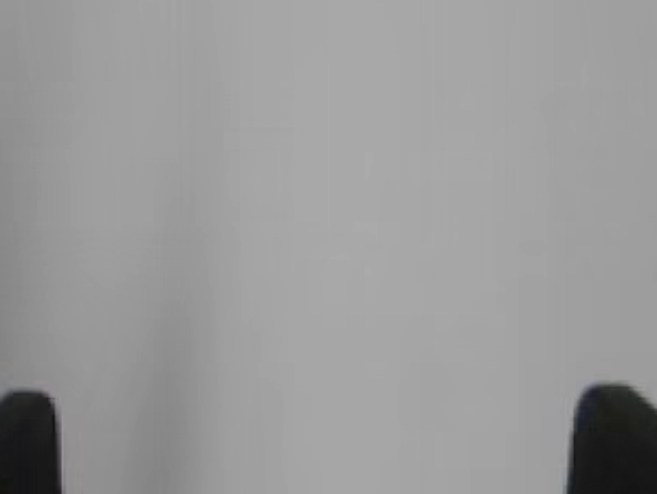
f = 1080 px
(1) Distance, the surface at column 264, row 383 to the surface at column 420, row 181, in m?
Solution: Approximately 0.087 m
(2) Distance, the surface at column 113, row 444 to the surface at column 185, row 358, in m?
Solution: Approximately 0.032 m
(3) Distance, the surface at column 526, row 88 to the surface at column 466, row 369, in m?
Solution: Approximately 0.106 m
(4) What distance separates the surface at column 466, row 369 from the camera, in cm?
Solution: Approximately 34.5 cm
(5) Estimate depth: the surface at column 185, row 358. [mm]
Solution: Approximately 327 mm
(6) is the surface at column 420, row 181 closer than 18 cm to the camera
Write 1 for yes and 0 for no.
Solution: 0
